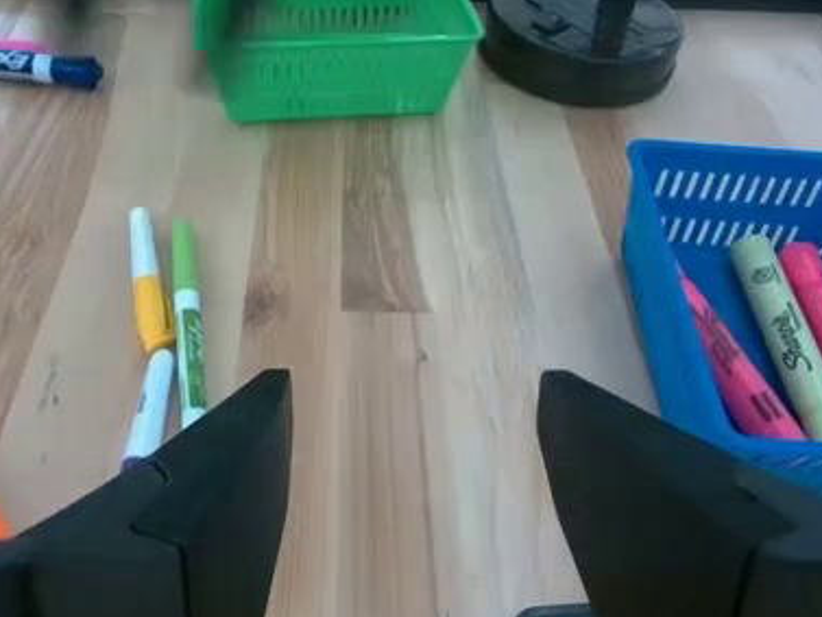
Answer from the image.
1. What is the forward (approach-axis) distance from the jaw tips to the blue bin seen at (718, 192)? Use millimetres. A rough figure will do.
About 224 mm, forward only.
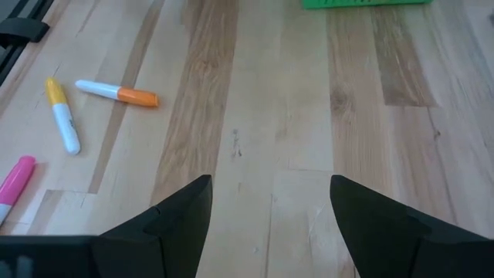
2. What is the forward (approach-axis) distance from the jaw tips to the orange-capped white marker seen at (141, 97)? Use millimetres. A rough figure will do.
About 117 mm, forward only.
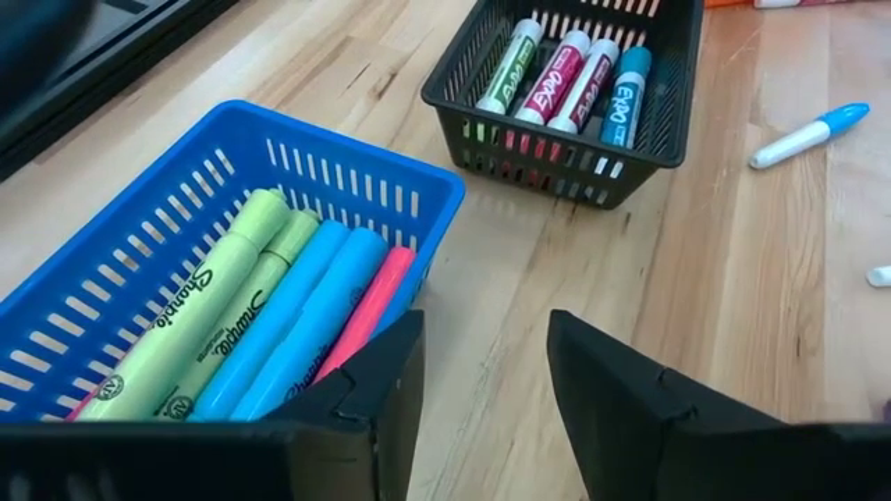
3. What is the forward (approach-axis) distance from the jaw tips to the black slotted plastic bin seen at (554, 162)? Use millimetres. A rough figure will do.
About 111 mm, forward only.
